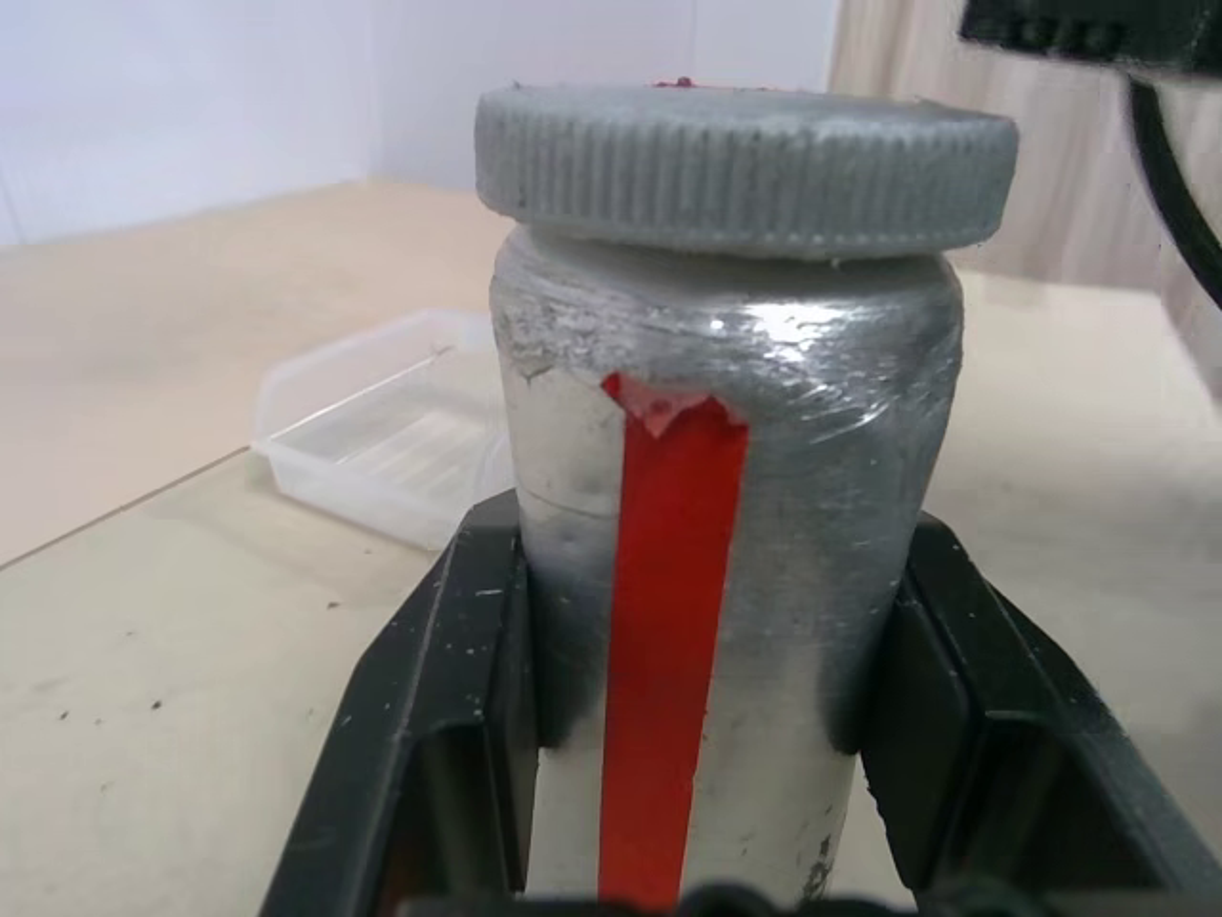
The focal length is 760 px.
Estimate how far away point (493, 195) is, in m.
0.063
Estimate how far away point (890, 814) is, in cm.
7.4
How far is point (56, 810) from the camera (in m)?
0.168
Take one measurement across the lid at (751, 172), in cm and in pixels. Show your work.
True size ≈ 4.3 cm
Edge pixels: (478, 162), (1008, 183)
Apparent size = √((1008 − 478)² + (183 − 162)²) = 530 px
